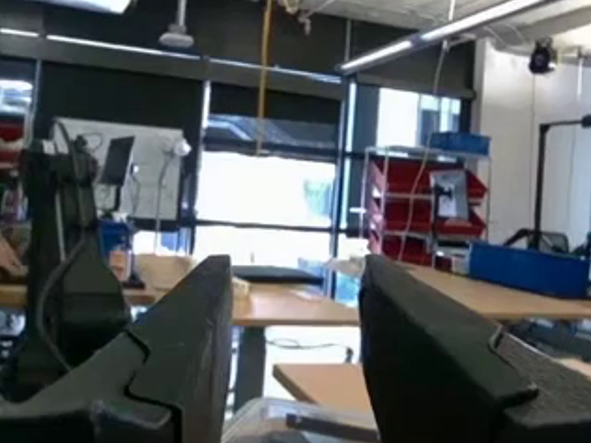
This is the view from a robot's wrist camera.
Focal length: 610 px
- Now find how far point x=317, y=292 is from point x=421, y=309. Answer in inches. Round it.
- 104 inches
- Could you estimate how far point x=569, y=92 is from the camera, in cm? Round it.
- 521 centimeters
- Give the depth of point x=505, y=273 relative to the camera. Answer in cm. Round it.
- 326 centimeters
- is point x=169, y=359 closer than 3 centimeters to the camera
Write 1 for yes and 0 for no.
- 0
